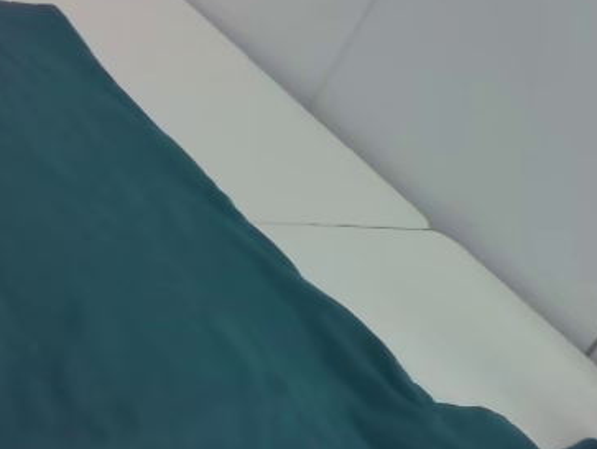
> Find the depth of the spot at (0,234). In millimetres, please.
493 millimetres
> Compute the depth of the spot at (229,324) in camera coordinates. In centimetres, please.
54.4 centimetres
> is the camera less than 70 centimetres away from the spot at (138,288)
yes
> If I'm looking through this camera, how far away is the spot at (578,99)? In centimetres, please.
88.2 centimetres
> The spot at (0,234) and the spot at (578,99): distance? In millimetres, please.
564 millimetres
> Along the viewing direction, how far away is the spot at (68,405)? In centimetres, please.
41.2 centimetres
